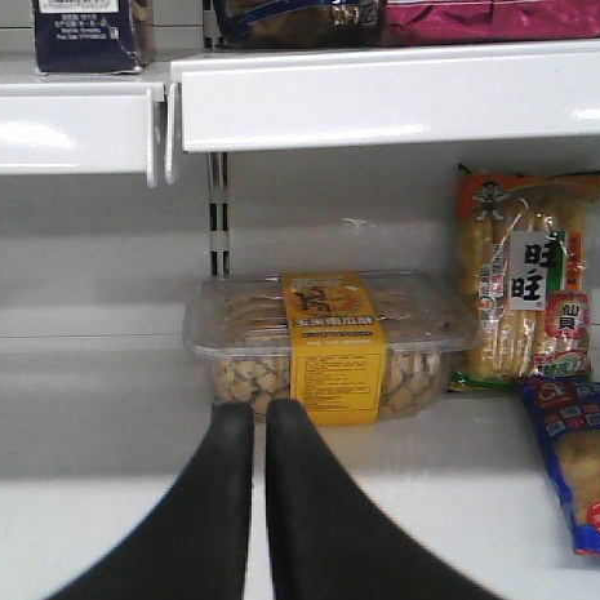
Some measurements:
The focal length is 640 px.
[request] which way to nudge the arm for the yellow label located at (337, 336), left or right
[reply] Right.
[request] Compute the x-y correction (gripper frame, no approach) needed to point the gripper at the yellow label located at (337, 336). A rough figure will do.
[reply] 3 inches to the right / 6 inches down.
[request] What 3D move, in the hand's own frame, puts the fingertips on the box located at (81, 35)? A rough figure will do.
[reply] 3 inches to the left / 3 inches up / 8 inches forward.
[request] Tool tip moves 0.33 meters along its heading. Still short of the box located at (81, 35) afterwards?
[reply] No.
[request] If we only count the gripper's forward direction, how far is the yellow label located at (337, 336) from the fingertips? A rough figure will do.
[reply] 14 inches.
